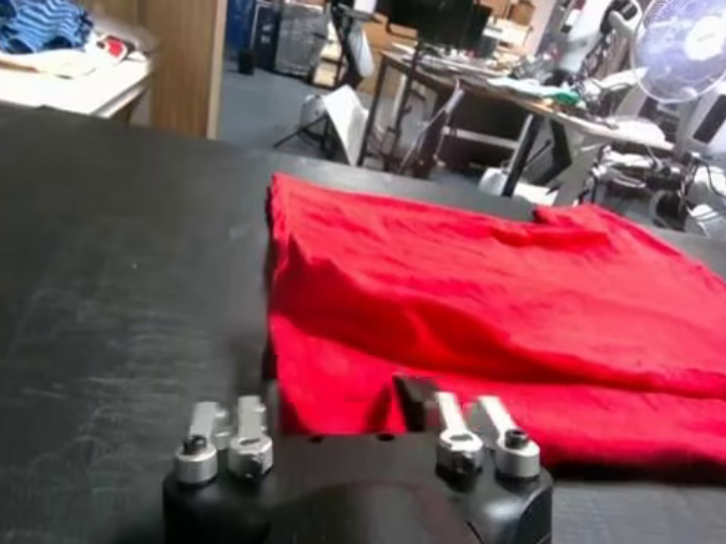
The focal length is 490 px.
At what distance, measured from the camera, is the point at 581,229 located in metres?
0.532

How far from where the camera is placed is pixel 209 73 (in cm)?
89.6

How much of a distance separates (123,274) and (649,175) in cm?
169.6

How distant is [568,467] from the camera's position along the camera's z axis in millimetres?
257

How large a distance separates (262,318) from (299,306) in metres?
0.024

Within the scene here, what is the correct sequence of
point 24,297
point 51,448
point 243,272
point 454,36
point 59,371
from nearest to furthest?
1. point 51,448
2. point 59,371
3. point 24,297
4. point 243,272
5. point 454,36

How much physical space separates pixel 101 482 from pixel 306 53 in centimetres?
613.3

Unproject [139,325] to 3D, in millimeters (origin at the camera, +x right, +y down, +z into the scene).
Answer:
(-119, 29, 249)

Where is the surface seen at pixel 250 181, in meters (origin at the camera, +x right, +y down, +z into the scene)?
(-0.111, -0.089, 0.471)

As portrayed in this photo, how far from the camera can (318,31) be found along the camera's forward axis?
547.7 centimetres

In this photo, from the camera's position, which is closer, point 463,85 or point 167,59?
point 167,59

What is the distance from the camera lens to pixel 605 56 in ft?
8.828

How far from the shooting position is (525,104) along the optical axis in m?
1.841

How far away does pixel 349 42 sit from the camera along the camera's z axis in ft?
11.664

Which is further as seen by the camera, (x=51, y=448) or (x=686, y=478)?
(x=686, y=478)

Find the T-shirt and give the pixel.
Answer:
(513, 320)

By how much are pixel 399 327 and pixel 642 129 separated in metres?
1.696

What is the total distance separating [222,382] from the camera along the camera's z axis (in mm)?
230
